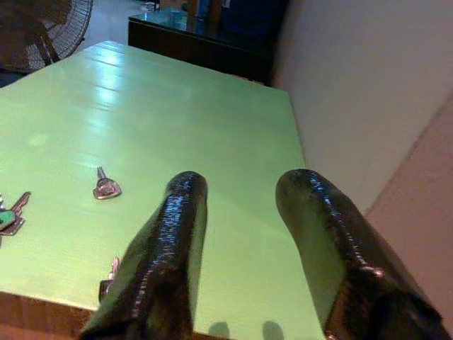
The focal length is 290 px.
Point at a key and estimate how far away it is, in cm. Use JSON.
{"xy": [107, 188], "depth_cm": 29.6}
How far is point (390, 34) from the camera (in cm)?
30.7
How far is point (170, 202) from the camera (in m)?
0.075
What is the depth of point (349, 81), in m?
0.379
